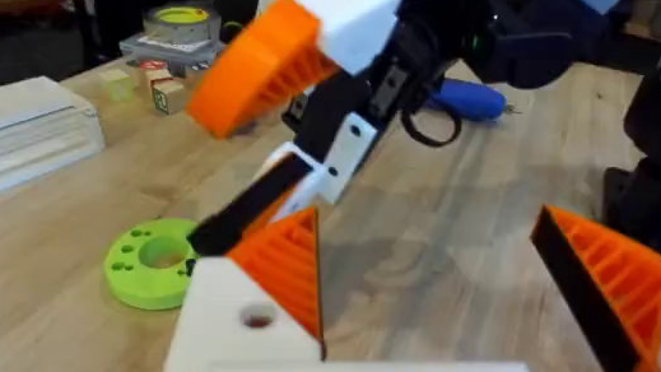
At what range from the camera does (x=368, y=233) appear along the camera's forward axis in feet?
1.419

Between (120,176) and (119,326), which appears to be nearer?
(119,326)

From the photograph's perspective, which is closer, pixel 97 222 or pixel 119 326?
pixel 119 326

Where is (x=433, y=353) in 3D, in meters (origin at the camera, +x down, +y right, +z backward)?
(0.121, 0.074, -0.331)

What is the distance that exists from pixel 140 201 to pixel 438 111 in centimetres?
41.2

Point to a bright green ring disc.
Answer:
(148,261)

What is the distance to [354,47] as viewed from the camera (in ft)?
0.628

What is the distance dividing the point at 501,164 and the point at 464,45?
27.2 centimetres

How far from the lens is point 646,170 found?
404 mm

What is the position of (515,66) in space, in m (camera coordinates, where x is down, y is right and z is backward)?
(-0.076, 0.118, -0.303)

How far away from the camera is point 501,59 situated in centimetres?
29.4

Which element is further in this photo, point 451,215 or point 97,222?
point 451,215

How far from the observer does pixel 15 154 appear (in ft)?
1.517

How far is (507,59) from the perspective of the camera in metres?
0.296

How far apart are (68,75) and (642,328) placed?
305.2 cm

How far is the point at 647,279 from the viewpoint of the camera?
0.421ft

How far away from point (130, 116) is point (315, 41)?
47.5cm

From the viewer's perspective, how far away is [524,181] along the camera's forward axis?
524 mm
